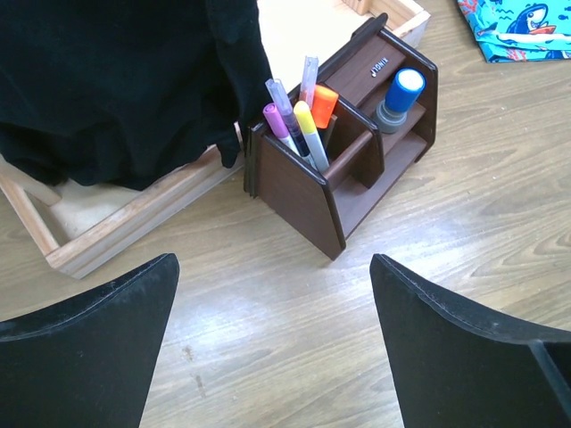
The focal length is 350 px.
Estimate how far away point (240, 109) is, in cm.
26.7
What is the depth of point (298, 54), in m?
0.511
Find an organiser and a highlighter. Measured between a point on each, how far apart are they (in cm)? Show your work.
Organiser: at (326, 205), depth ≈ 31.4 cm
Highlighter: at (302, 111), depth ≈ 28.5 cm
Gap in the image plane ≈ 8.0 cm
Depth gap = 31.4 − 28.5 = 2.9 cm
Distance = √(gap in the image plane² + depth gap²) = √(8.0² + 2.9²) = 8.5 cm
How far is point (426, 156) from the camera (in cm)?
46.5
